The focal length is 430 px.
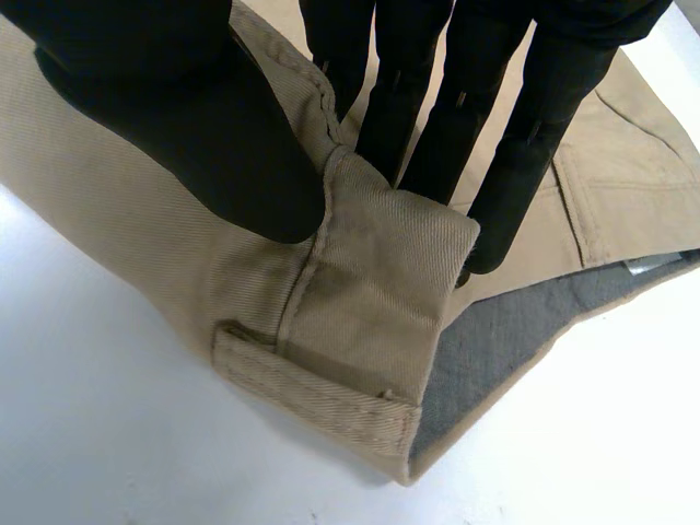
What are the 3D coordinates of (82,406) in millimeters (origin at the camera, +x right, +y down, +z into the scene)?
(-74, 41, 120)

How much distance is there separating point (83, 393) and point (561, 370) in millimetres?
177

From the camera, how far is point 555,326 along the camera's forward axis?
0.628 feet

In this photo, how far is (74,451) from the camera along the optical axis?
0.12m

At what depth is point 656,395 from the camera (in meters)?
0.20

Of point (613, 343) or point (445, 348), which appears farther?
point (613, 343)

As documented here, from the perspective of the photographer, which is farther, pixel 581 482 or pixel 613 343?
pixel 613 343

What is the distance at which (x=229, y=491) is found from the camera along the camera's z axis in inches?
4.73

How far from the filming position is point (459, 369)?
6.50 inches

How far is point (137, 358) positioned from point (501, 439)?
12.7 cm

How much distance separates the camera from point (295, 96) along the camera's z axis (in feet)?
0.41

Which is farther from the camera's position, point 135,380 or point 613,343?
point 613,343

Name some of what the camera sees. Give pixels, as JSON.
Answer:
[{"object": "waistband", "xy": [377, 275]}]

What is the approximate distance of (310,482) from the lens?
12.9 centimetres

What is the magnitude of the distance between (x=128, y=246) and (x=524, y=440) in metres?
0.15

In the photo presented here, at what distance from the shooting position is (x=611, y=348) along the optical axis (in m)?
0.20

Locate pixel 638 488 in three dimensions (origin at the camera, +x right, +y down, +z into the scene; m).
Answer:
(0.119, 0.094, 0.174)

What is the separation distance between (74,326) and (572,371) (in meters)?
0.19
